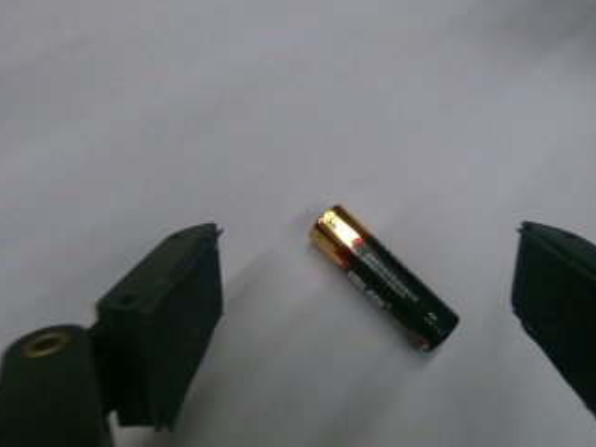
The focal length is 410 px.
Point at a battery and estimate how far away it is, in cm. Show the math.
Position in the image: (401, 295)
Endpoints: (321, 215), (445, 338)
Apparent span = √((445 - 321)² + (338 - 215)²) = 175 px
Real span ≈ 5.1 cm
Depth = focal length × real span / apparent span = 410 × 5.1 / 175 = 11.9 cm
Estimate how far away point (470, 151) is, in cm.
16.1
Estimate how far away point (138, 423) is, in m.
0.067
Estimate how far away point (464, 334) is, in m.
0.126
